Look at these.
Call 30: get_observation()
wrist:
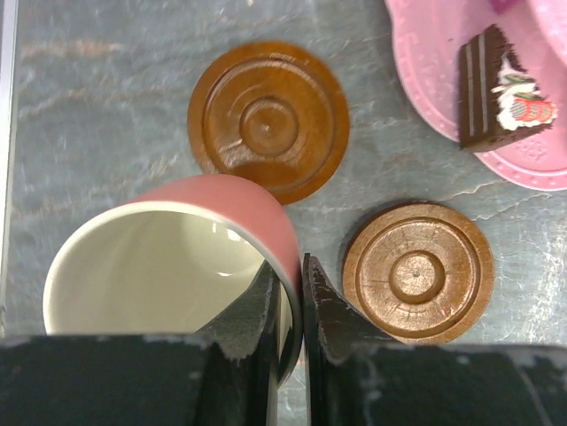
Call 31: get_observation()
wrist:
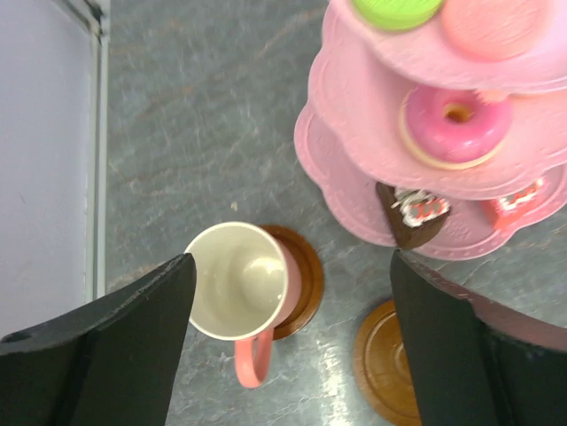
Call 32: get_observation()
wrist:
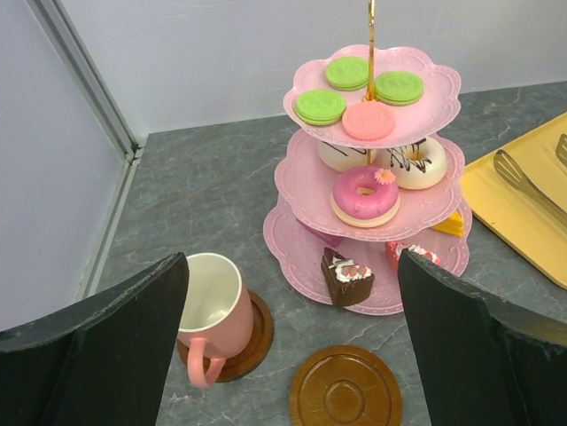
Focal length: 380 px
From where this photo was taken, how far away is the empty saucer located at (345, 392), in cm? approx. 37.5 cm
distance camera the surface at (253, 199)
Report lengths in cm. approx. 57.6 cm
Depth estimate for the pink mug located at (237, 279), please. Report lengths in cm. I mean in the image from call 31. approx. 35.9 cm
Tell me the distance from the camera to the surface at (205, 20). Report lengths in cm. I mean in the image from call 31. approx. 46.8 cm
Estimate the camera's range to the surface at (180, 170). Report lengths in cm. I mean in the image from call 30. approx. 27.6 cm
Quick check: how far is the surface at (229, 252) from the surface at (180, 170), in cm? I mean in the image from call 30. approx. 11.9 cm
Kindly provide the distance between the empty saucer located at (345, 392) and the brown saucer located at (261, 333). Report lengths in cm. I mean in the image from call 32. approx. 10.8 cm
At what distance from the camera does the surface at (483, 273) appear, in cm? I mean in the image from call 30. approx. 26.9 cm
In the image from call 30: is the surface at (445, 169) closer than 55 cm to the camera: yes
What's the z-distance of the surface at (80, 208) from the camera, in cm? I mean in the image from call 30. approx. 28.4 cm
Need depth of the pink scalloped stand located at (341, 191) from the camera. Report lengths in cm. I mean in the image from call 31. approx. 36.6 cm
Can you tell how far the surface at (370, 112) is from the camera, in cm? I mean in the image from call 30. approx. 26.4 cm
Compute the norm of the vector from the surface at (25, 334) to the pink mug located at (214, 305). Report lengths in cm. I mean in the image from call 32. approx. 37.0 cm
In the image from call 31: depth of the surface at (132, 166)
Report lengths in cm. approx. 44.3 cm
